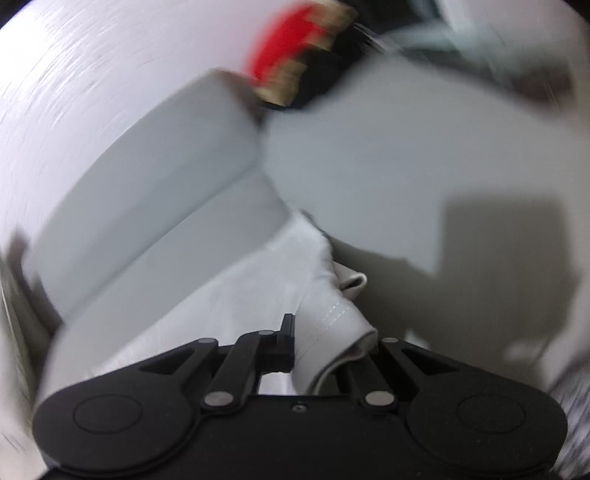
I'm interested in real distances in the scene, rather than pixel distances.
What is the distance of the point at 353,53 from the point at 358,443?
1.450 ft

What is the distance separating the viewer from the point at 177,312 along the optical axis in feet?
1.025

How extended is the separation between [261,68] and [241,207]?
24.9cm

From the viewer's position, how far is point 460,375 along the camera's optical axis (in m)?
0.061

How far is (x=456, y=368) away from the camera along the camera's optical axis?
0.067m

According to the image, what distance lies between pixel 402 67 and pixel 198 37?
0.460 meters

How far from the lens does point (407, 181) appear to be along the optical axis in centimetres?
18.9

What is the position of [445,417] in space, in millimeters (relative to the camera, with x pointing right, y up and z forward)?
(32, -35, 47)

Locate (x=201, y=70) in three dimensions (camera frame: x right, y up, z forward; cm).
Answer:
(-23.1, 42.9, 49.3)

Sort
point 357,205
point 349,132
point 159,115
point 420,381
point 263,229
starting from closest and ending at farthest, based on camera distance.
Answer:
1. point 420,381
2. point 357,205
3. point 349,132
4. point 263,229
5. point 159,115

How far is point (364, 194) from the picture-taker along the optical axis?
218 millimetres

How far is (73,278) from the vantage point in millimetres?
535

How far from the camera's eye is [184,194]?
19.73 inches

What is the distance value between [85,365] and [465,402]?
56.3 cm

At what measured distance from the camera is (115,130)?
511 millimetres

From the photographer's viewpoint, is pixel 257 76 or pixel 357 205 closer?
pixel 357 205

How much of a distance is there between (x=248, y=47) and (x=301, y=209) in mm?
483

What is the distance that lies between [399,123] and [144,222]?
1.688 feet

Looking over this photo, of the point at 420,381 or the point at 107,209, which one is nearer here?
the point at 420,381

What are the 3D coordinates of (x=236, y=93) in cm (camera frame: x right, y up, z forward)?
(-13.2, 33.0, 47.4)

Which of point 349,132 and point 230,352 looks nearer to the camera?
point 230,352

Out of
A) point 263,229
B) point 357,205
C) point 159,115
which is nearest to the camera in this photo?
point 357,205

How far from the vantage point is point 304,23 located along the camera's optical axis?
31.9cm
